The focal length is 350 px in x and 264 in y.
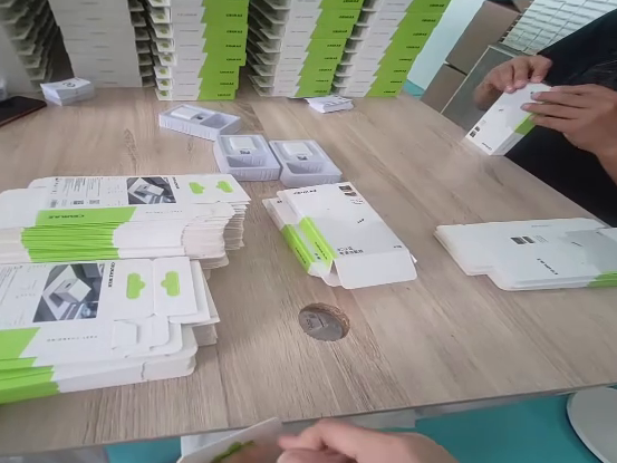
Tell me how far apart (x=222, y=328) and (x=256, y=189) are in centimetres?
29.2

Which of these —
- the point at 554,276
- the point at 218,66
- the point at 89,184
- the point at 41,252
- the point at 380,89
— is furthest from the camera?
the point at 380,89

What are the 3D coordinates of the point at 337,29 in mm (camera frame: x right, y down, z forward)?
(49, -547, 751)

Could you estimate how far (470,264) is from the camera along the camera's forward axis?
491 millimetres

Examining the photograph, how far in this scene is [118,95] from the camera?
69.3 cm

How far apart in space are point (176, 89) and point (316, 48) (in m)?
0.318

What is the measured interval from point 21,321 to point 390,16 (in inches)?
36.87

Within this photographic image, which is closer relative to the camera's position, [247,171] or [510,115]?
[247,171]

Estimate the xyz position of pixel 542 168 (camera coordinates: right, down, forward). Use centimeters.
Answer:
(58.6, -21.9, 109.9)

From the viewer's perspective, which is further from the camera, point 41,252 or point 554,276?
point 554,276

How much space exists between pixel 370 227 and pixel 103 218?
28.5 centimetres

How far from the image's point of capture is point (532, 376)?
15.48 inches

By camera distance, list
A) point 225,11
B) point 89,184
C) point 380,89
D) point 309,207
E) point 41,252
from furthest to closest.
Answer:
point 380,89 → point 225,11 → point 309,207 → point 89,184 → point 41,252

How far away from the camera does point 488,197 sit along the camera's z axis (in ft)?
2.112

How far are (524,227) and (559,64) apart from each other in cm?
58.9

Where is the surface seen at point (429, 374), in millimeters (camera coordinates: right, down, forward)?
(107, 180, 364)

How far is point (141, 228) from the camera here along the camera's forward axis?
30.0 centimetres

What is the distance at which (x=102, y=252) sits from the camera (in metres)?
0.294

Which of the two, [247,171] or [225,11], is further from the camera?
[225,11]

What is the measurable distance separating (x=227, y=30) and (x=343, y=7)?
0.235 metres

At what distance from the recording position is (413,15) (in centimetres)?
78.1

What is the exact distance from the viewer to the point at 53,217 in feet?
0.881

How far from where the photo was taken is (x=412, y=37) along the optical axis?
2.711 ft
